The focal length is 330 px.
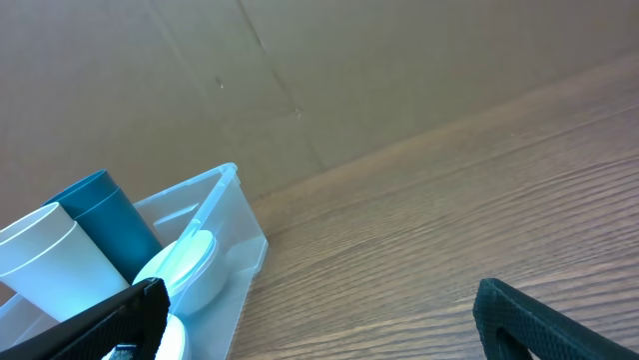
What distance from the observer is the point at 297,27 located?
53.1 centimetres

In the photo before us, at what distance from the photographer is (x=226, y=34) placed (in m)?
0.54

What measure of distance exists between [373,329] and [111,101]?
60.9 centimetres

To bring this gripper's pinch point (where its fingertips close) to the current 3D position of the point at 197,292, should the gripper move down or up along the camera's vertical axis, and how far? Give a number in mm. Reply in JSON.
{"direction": "down", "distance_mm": 78}

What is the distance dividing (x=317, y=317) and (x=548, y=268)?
0.712ft

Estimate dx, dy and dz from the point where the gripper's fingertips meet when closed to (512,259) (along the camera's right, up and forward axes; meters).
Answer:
(0.177, -0.038, 0.196)

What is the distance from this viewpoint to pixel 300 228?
50.7 centimetres

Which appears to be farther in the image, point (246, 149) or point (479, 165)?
point (246, 149)

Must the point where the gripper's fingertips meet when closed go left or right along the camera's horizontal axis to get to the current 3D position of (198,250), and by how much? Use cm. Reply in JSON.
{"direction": "left", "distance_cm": 12.2}

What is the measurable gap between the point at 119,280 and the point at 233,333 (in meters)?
0.19

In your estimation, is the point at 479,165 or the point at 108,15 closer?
the point at 479,165

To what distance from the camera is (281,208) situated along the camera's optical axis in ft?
1.96

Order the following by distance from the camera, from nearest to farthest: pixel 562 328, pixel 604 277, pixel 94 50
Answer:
pixel 562 328
pixel 604 277
pixel 94 50

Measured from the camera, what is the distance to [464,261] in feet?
1.03

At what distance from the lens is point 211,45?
55.1 cm

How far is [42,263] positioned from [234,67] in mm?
391

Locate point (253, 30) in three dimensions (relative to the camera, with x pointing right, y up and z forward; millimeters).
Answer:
(-106, 246, 536)

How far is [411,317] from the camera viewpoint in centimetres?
28.7

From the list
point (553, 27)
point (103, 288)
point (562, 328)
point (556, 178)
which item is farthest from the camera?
point (553, 27)

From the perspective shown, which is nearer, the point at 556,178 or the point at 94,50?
the point at 556,178

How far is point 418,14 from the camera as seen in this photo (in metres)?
0.51

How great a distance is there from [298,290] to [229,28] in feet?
1.41

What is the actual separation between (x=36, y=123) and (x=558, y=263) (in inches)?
33.92

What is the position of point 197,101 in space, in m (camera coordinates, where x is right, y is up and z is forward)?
(-0.221, 0.143, 0.598)

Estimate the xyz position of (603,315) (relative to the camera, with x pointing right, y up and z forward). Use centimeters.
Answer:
(19.9, -9.5, 22.3)

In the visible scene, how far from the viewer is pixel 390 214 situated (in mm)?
431

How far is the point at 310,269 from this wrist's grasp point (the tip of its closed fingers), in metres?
0.32
